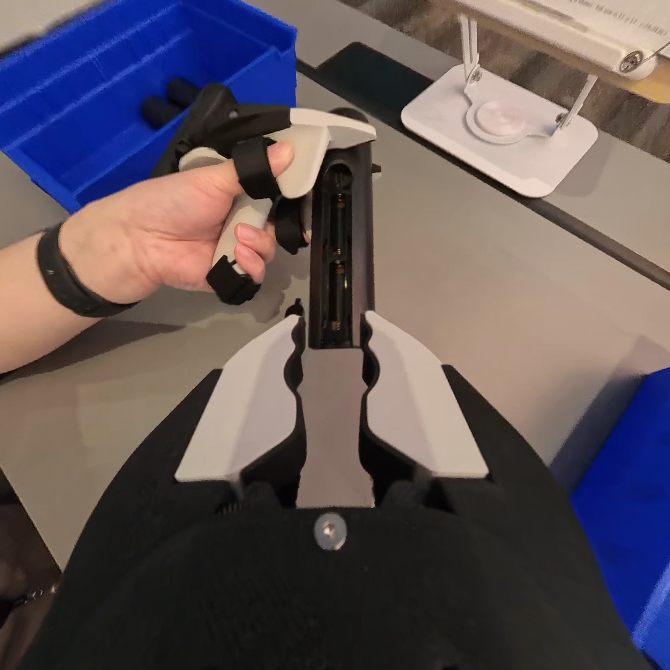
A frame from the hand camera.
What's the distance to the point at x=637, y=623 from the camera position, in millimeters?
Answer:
134 millimeters.
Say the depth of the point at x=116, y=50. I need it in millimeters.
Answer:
342 millimeters.
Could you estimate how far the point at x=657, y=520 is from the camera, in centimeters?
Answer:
16.2 centimeters.
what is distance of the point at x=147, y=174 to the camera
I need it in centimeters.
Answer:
26.4 centimeters.
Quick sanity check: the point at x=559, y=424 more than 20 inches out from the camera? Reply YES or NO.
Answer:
NO.
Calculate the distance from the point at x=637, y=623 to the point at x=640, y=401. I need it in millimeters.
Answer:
191 millimeters.
